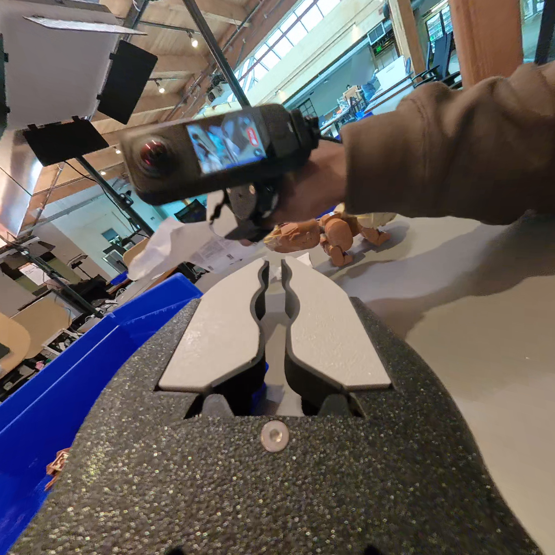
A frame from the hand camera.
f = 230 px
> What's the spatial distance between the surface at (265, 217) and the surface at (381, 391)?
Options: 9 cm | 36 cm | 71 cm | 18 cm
18 cm
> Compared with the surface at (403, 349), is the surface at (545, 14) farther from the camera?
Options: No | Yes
Yes
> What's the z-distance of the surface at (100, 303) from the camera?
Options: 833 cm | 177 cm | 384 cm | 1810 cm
177 cm
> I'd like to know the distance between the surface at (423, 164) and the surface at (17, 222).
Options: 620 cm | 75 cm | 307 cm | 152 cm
620 cm
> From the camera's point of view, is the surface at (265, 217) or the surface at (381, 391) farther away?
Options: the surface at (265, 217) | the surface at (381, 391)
the surface at (265, 217)
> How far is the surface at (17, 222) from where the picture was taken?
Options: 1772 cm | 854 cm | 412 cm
412 cm
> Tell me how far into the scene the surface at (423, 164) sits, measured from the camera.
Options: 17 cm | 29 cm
17 cm
